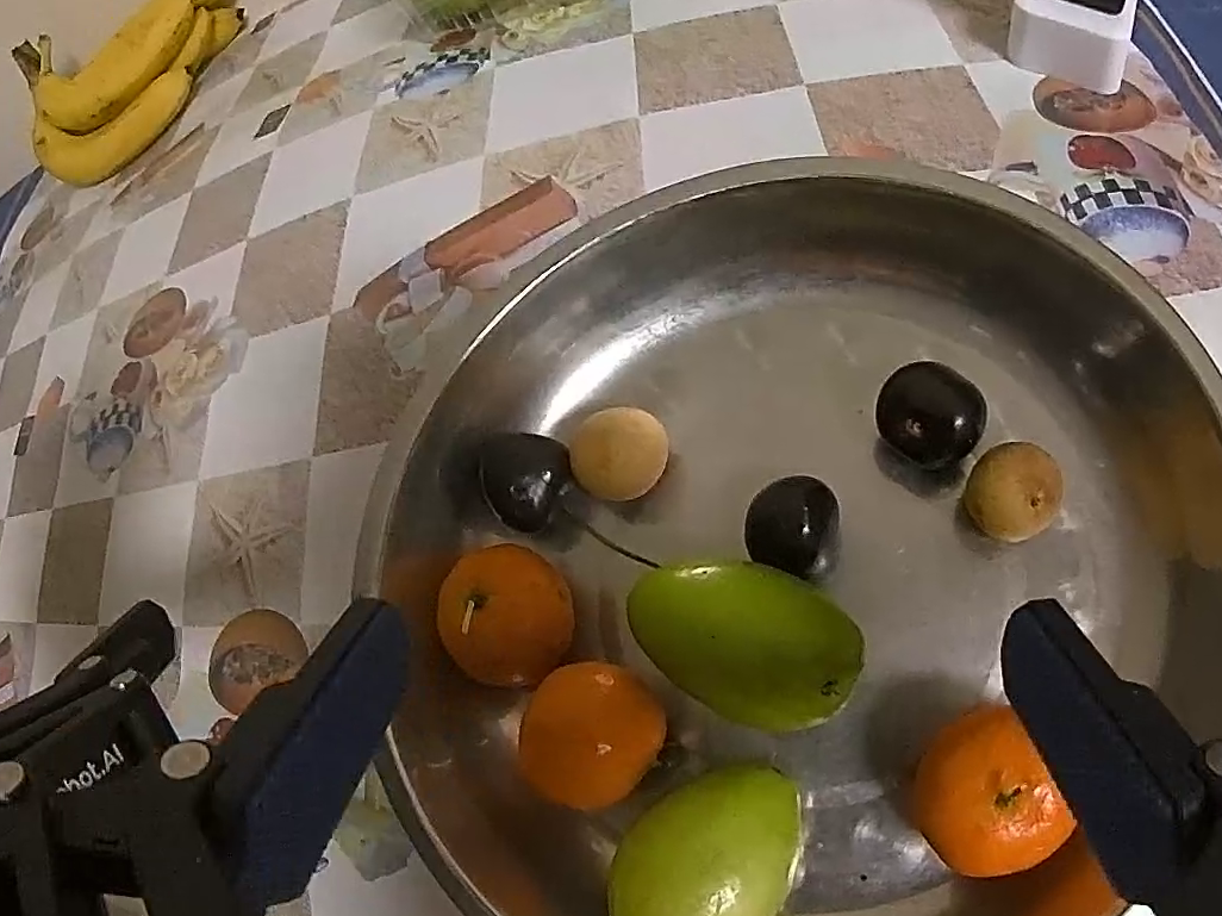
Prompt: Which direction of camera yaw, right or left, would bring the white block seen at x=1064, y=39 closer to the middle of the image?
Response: right

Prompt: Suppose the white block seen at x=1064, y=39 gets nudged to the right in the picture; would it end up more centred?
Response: no

